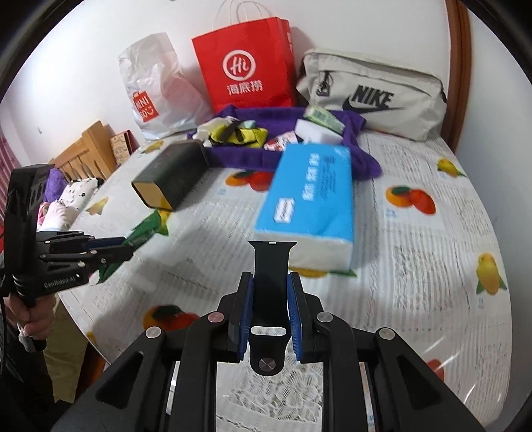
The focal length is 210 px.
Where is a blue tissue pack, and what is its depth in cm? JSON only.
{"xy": [311, 203], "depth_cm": 18.2}
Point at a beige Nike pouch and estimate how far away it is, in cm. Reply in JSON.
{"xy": [372, 93], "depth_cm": 32.4}
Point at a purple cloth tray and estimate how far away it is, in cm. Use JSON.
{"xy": [244, 158], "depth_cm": 32.1}
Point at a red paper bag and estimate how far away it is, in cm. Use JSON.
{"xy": [245, 63], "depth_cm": 37.8}
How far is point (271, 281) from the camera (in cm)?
12.3
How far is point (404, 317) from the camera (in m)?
0.15
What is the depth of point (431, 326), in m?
0.14
